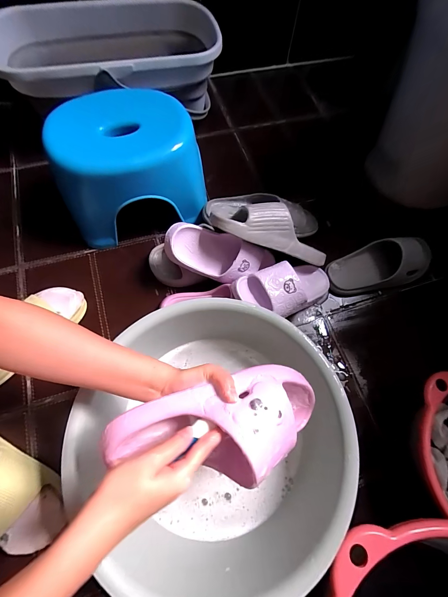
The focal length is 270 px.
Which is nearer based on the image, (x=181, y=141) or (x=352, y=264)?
(x=181, y=141)

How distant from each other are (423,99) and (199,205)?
0.48 m

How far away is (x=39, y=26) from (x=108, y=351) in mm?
902

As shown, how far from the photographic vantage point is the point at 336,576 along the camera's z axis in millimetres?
319

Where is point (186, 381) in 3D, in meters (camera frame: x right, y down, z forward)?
(-0.044, 0.098, 0.315)

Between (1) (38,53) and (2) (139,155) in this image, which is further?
(1) (38,53)

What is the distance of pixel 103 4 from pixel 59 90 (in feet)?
0.96

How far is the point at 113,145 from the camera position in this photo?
50.4 centimetres

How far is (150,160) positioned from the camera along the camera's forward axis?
481 millimetres

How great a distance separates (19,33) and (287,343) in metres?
0.99

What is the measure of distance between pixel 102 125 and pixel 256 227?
0.36 metres

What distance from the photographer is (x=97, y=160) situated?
48.0 cm

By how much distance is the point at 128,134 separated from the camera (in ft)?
1.68

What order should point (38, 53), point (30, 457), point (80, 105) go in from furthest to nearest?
point (38, 53) > point (80, 105) > point (30, 457)

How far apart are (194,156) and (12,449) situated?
626 mm

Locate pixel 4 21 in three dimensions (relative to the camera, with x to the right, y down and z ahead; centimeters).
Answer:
(-51.1, -64.5, 62.6)

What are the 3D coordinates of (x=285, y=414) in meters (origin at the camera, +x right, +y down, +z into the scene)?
(0.068, 0.129, 0.298)

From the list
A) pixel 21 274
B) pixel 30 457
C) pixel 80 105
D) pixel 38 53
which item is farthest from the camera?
pixel 38 53

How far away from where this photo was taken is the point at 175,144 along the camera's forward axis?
50.8 cm

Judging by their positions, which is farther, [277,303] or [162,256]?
[162,256]

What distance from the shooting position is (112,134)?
521 millimetres

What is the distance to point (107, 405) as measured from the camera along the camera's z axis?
0.40 meters

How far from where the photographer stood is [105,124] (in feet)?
1.72
